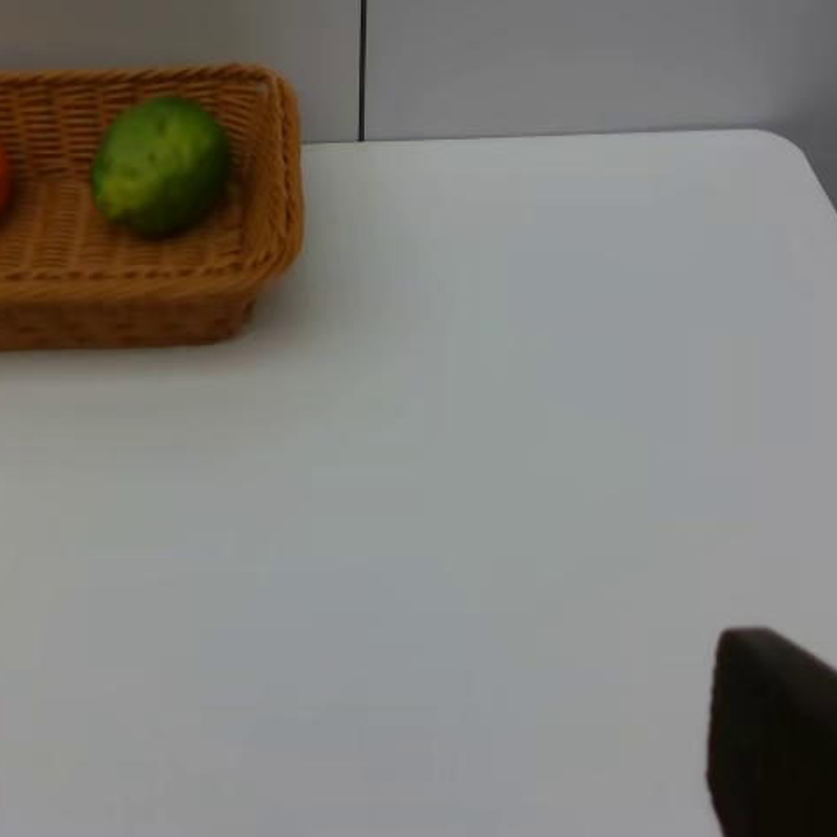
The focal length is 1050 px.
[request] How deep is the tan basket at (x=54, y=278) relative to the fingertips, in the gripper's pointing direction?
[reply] Approximately 38.3 cm.
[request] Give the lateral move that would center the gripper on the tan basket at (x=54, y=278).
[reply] Left: 12.2 cm.
